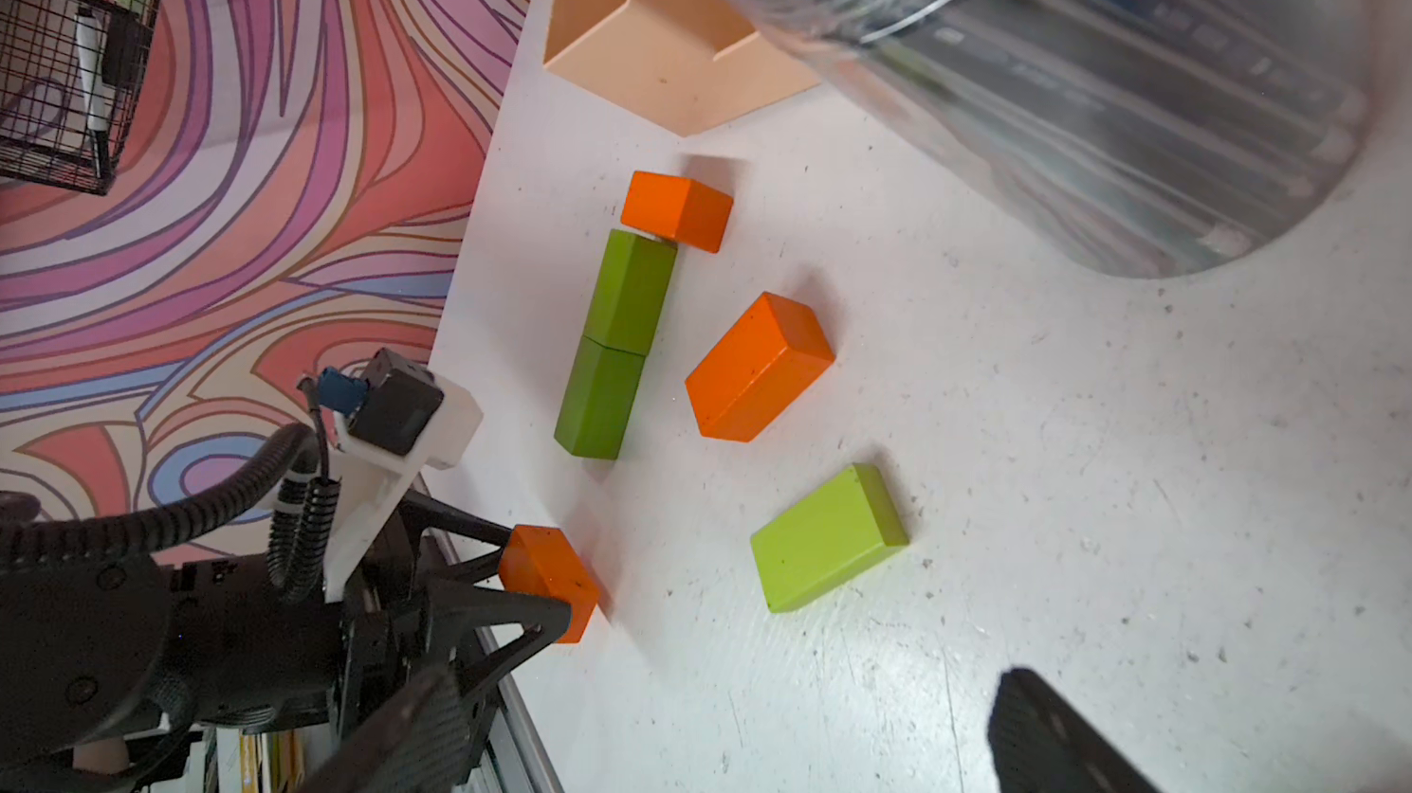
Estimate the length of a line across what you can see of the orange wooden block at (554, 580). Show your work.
Physical span ≈ 6.1 cm
Edges: (510, 539), (591, 615)
Span in pixels = √((591 − 510)² + (615 − 539)²) = 111 px
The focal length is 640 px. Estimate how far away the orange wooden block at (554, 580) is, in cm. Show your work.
Distance = focal length × physical span ÷ span in pixels = 640 × 6.1 ÷ 111 = 35.2 cm
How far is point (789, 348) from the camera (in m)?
0.249
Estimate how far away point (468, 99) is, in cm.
66.8
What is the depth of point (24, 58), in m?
0.453
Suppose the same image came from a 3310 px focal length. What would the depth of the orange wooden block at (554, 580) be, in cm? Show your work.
Distance = focal length × physical span ÷ span in pixels = 3310 × 6.1 ÷ 111 = 181.9 cm
